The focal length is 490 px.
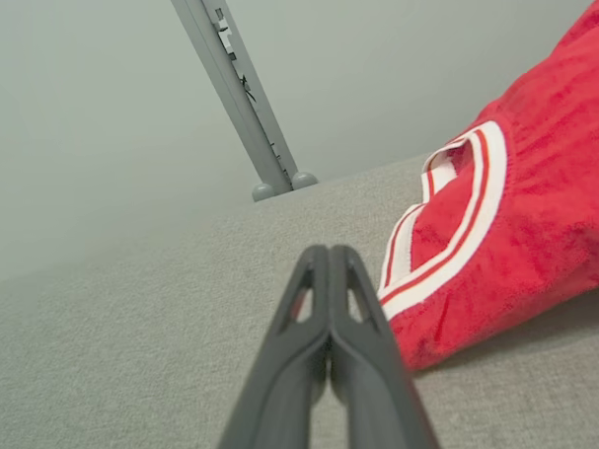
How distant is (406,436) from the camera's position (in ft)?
0.200

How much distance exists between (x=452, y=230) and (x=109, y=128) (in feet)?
2.247

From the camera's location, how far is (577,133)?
207mm

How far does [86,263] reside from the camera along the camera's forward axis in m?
0.502

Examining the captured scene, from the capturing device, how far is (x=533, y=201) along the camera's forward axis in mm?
206

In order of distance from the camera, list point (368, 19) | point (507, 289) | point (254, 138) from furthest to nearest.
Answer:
point (254, 138) → point (368, 19) → point (507, 289)

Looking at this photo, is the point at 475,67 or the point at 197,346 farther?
the point at 475,67

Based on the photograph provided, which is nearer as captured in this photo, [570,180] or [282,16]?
[570,180]

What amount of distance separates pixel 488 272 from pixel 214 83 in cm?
60.4

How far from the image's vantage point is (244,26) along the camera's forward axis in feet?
2.217

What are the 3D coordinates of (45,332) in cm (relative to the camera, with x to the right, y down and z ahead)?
(-20.3, 8.6, 39.8)

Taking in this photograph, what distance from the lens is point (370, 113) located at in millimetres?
718

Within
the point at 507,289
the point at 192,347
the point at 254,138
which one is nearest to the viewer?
the point at 507,289

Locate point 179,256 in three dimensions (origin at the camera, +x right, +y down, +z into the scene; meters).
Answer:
(-0.104, 0.028, 0.428)

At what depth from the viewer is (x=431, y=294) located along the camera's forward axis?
22.1 centimetres

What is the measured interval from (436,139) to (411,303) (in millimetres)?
548

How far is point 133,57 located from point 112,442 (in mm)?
598

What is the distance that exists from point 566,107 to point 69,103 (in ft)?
2.451

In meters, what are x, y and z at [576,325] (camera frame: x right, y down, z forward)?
(0.126, 0.046, 0.211)

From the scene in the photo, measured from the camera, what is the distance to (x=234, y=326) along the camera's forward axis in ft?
1.001

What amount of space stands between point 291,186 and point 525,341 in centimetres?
62.2

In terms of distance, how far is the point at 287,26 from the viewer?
0.668 m

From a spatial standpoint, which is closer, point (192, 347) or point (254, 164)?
point (192, 347)
